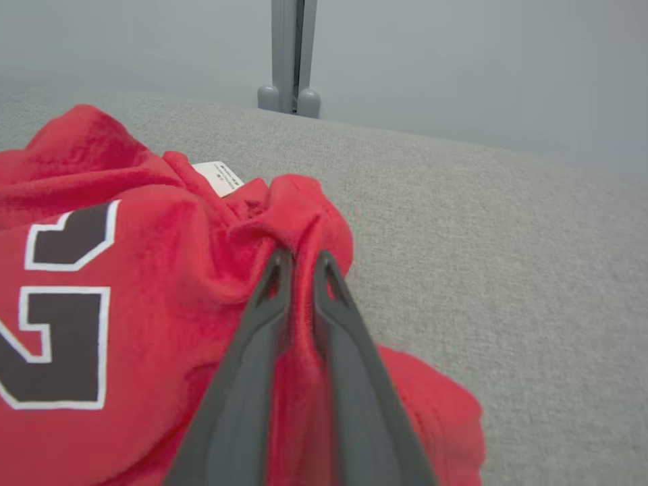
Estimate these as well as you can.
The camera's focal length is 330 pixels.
**Give me the depth of the spot at (495, 420).**
148 mm

**So how far away from us is the spot at (461, 335) in this picture?**
170 mm

**The spot at (252, 119) — depth?**
274 mm

**How far does the spot at (410, 154) lie from the point of view of this shot?**
271 mm

**From the spot at (410, 154), how far is the spot at (505, 19)?**
320 mm

**What's the distance from my viewpoint to the spot at (102, 180)?**
142 mm

**Depth reading at the spot at (112, 148)?**
155 mm

**Report the depth value at the spot at (505, 19).**
432 mm

